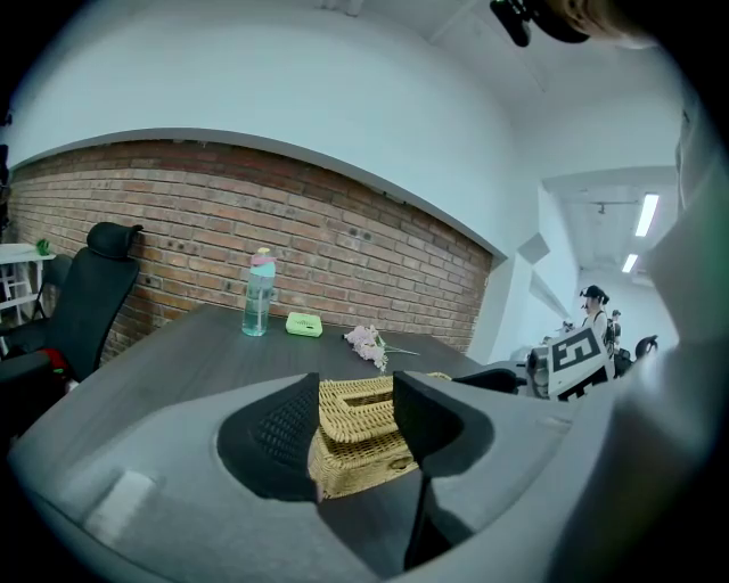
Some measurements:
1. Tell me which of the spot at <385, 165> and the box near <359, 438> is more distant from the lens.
spot at <385, 165>
